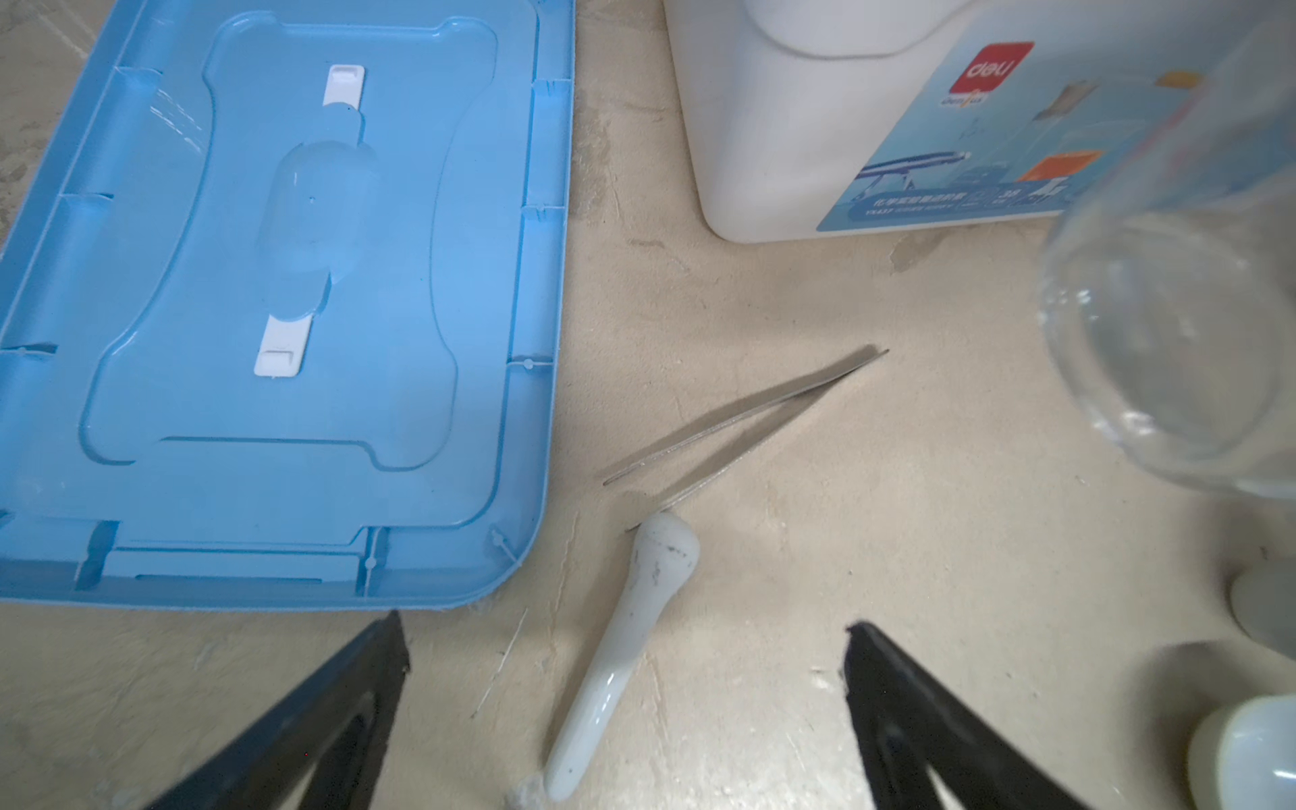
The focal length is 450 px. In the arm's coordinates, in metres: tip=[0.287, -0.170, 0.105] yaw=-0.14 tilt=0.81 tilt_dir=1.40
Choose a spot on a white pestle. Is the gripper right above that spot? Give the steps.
White pestle: pixel (663, 558)
Spot straight below the gripper: (612, 616)
Offset right in the image ≈ 0.018 m
Offset up in the image ≈ 0.019 m
Image right, in the arm's axes = (cos(yaw), sin(yaw)) = (cos(-0.14), sin(-0.14)) = (0.990, -0.140)
Image up, in the arm's axes = (-sin(yaw), cos(yaw)) = (0.140, 0.990)
Move = offset right · image right + offset up · image up = 0.018 · (0.990, -0.140) + 0.019 · (0.140, 0.990) = (0.020, 0.016) m
New position = tip + move = (0.287, -0.170) + (0.020, 0.016) = (0.307, -0.154) m
Length of the move = √(0.020² + 0.016²) = 0.026 m
Lined up (within 0.02 m)? 0.026 ≥ 0.02, so no
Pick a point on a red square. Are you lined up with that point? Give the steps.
Red square: pixel (1001, 57)
Spot straight below the gripper: (612, 616)
Offset right in the image ≈ 0.111 m
Offset up in the image ≈ 0.144 m
Image right, in the arm's axes = (cos(yaw), sin(yaw)) = (cos(-0.14), sin(-0.14)) = (0.990, -0.140)
Image up, in the arm's axes = (-sin(yaw), cos(yaw)) = (0.140, 0.990)
Move = offset right · image right + offset up · image up = 0.111 · (0.990, -0.140) + 0.144 · (0.140, 0.990) = (0.130, 0.127) m
New position = tip + move = (0.287, -0.170) + (0.130, 0.127) = (0.417, -0.043) m
Length of the move = √(0.130² + 0.127²) = 0.182 m
Lined up (within 0.02 m)? 0.182 ≥ 0.02, so no
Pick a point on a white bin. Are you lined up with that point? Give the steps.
White bin: pixel (871, 113)
Spot straight below the gripper: (612, 616)
Offset right in the image ≈ 0.082 m
Offset up in the image ≈ 0.143 m
Image right, in the arm's axes = (cos(yaw), sin(yaw)) = (cos(-0.14), sin(-0.14)) = (0.990, -0.140)
Image up, in the arm's axes = (-sin(yaw), cos(yaw)) = (0.140, 0.990)
Move = offset right · image right + offset up · image up = 0.082 · (0.990, -0.140) + 0.143 · (0.140, 0.990) = (0.101, 0.130) m
New position = tip + move = (0.287, -0.170) + (0.101, 0.130) = (0.388, -0.040) m
Length of the move = √(0.101² + 0.130²) = 0.165 m
Lined up (within 0.02 m)? 0.165 ≥ 0.02, so no
